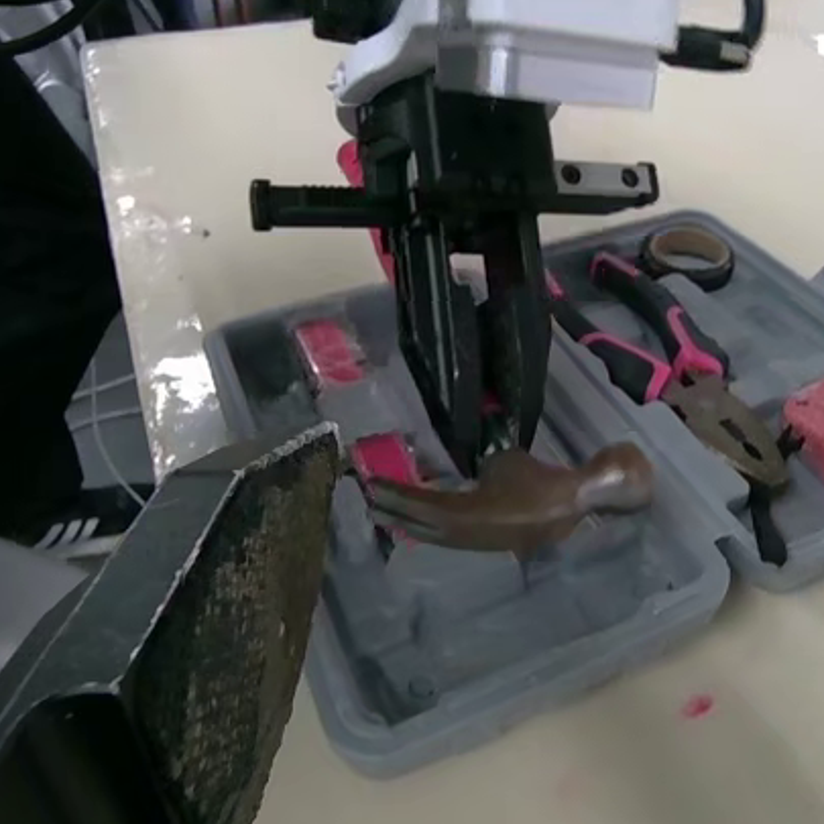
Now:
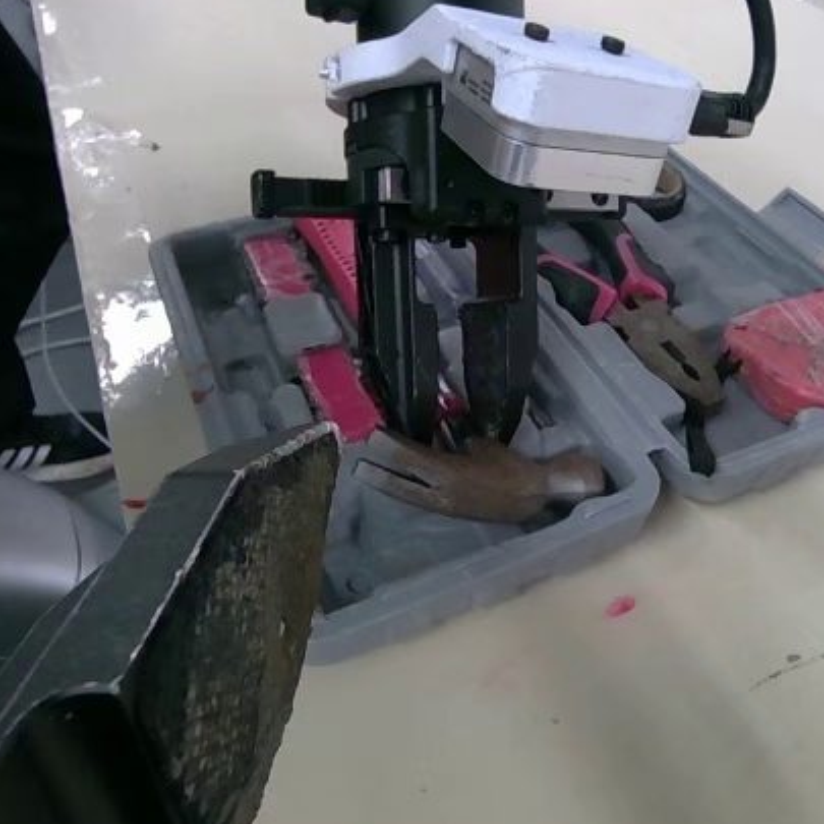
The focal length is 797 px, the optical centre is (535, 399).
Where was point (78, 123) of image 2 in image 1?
[131, 211]
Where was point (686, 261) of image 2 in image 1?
[740, 333]
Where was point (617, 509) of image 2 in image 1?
[687, 604]
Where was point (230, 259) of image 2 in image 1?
[282, 346]
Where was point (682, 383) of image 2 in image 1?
[744, 463]
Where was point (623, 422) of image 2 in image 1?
[687, 508]
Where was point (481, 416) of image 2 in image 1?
moved
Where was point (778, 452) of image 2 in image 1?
out of view
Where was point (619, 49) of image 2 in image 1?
moved
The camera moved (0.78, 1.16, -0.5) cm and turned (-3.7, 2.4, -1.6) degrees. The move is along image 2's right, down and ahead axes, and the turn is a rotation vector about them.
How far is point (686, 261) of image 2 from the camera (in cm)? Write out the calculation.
In image 1: (740, 333)
Lens distortion: small
With the camera's turn undone = (740, 333) rotated by (3.7, -2.4, 1.6) degrees = (709, 287)
Shift in y = 287 − 261 = 26 px
Pixels from centre = 287 − 399 = -112 px
Depth = (focal length × move down − pixels from centre × move ahead) ÷ shift = (797 × 1.16 − (-112) × (-0.5)) ÷ 26 = (924.52 − 56) ÷ 26 = 868.52 ÷ 26 = 33.4 cm
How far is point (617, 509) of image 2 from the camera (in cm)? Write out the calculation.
In image 1: (687, 604)
Lens distortion: small
With the camera's turn undone = (687, 604) rotated by (3.7, -2.4, 1.6) degrees = (646, 552)
Shift in y = 552 − 509 = 43 px
Pixels from centre = 552 − 399 = 153 px
Depth = (focal length × move down − pixels from centre × move ahead) ÷ shift = (797 × 1.16 − 153 × (-0.5)) ÷ 43 = (924.52 − (-76.5)) ÷ 43 = 1001.02 ÷ 43 = 23.3 cm
